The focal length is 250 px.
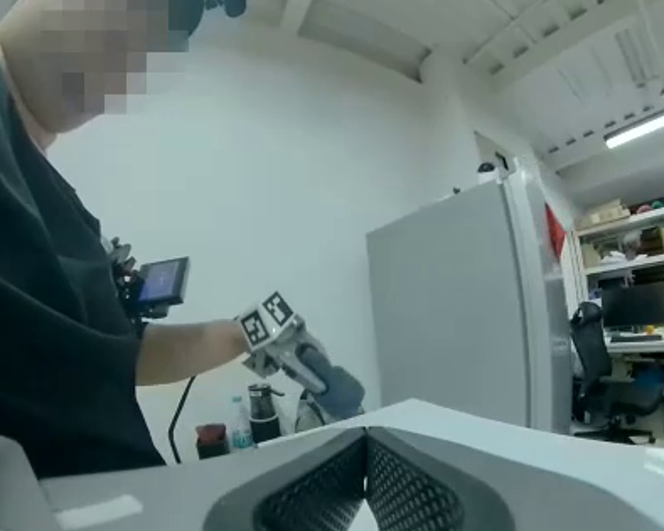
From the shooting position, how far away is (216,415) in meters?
0.670

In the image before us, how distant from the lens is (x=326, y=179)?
3.293 ft

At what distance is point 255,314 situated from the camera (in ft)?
1.375

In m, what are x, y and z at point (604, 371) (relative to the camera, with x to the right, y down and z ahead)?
(1.778, 0.631, 1.012)

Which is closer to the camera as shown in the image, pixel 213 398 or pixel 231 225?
pixel 213 398

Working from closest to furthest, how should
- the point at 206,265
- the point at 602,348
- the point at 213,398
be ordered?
the point at 213,398, the point at 206,265, the point at 602,348

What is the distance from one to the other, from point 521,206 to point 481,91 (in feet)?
4.709

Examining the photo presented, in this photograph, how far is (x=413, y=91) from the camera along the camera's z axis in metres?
1.374

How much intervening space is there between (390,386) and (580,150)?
3.046 metres

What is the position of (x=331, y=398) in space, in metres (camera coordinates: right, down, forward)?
(-0.007, 0.228, 0.404)

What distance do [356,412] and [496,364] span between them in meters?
0.313

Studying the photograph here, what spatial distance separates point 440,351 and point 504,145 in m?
1.351

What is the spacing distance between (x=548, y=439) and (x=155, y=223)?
1.031 meters

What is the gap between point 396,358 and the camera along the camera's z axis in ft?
2.298

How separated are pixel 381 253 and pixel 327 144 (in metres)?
0.565

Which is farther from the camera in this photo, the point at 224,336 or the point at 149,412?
the point at 149,412

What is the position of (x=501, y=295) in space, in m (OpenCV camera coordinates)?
(0.345, 0.053, 0.451)

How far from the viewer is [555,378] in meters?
0.356

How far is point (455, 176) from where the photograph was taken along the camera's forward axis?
1.160 metres

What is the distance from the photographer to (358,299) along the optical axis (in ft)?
3.033

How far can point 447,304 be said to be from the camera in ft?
1.863

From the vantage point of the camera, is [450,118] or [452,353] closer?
[452,353]

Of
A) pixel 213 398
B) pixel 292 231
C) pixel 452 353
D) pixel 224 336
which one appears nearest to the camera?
pixel 224 336
